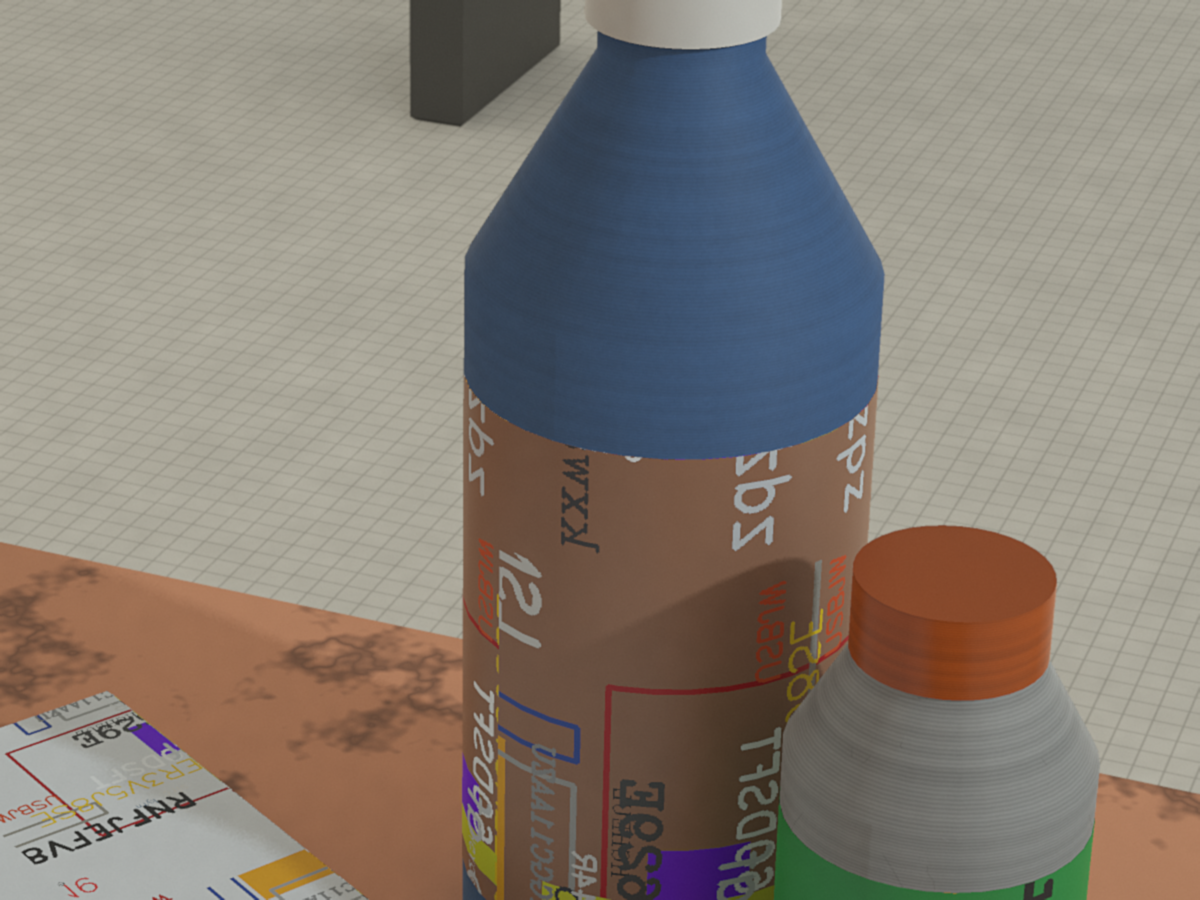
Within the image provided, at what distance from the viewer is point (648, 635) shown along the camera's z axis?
505 mm

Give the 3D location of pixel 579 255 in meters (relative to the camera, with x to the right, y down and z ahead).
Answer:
(-0.003, -0.029, 0.488)

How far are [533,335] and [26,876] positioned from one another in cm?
13.7

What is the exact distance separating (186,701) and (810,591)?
0.168 metres

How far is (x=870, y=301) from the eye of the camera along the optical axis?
1.644 feet

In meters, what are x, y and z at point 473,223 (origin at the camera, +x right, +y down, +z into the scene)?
(-0.109, -0.194, 2.781)

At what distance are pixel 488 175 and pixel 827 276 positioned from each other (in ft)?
7.879

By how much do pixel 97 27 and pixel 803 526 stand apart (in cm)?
279.8

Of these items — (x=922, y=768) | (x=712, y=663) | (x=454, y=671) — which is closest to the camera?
(x=922, y=768)

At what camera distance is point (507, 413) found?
0.502 meters

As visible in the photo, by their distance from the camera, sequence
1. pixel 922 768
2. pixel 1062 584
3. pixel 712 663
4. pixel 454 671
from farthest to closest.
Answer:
pixel 1062 584, pixel 454 671, pixel 712 663, pixel 922 768

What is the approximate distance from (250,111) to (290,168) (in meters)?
0.151

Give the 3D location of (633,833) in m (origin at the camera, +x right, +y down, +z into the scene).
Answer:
(0.005, 0.062, 0.522)

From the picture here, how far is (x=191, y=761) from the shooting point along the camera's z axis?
581 millimetres

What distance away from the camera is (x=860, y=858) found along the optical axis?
0.475 metres

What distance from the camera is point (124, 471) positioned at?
2.344 m

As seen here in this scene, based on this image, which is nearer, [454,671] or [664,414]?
[664,414]

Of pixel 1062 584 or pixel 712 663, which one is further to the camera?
pixel 1062 584

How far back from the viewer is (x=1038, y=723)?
0.474m

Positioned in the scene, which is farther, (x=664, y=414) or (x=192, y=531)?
(x=192, y=531)

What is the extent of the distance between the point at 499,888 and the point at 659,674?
0.186 feet

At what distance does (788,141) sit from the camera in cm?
49.4

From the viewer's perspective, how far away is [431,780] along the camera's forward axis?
0.608 m
